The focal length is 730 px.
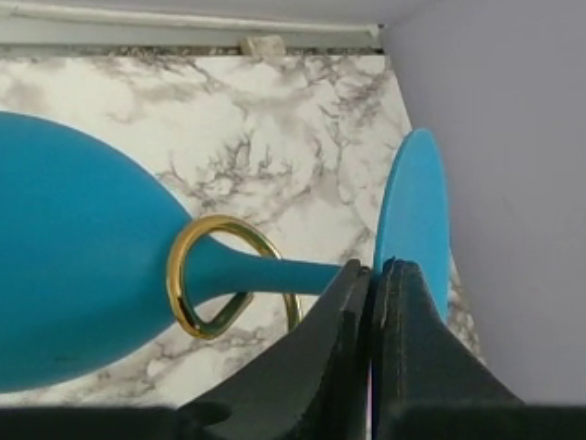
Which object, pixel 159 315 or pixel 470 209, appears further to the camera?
pixel 470 209

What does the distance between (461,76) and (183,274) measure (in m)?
0.774

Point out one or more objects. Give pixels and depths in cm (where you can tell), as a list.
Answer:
- blue stem [287, 272]: 15.4 cm
- gold ring [219, 276]

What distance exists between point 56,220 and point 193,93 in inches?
17.85

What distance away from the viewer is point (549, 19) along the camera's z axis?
0.791 metres

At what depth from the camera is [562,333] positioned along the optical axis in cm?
85.6

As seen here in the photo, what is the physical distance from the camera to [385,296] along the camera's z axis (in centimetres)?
11.9

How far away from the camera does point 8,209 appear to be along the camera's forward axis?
138 mm

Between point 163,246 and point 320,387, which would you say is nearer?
point 320,387

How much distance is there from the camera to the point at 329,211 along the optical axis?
692mm

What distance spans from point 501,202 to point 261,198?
0.378 metres

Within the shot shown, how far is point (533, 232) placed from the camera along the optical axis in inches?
33.57

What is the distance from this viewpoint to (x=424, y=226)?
6.95 inches

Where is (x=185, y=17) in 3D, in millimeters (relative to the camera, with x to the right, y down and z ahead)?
(-85, -164, 599)

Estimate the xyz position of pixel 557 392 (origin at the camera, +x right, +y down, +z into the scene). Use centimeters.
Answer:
(33.0, 21.7, 87.6)

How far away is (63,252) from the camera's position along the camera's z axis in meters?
0.139

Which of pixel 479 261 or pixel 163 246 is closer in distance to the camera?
pixel 163 246

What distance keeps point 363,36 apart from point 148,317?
74.1 cm
